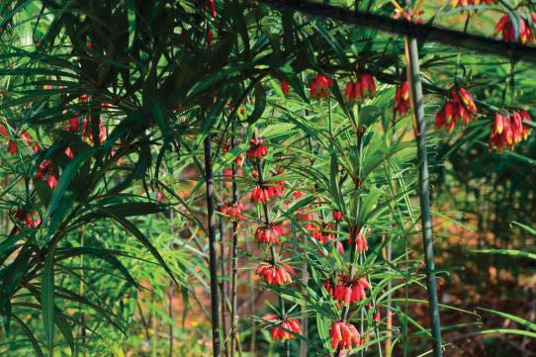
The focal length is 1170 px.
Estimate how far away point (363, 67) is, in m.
1.36
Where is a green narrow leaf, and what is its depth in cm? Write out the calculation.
Pixel: (48, 295)
Edge pixels: (48, 353), (56, 235)
Apparent size = sqrt((56 - 48)^2 + (353 - 235)^2) = 118 px
Actual size ≈ 14.8 cm
Depth = focal length * actual size / apparent size = 1170 * 14.8 / 118 = 146.7 cm
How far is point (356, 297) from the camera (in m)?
1.52
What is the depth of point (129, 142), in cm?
154.7
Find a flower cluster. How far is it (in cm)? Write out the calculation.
Pixel: (347, 289)
Edge pixels: (325, 289), (368, 288)
Apparent size = sqrt((368 - 325)^2 + (289 - 288)^2) = 43 px
Actual size ≈ 5.5 cm
Depth = focal length * actual size / apparent size = 1170 * 5.5 / 43 = 149.7 cm
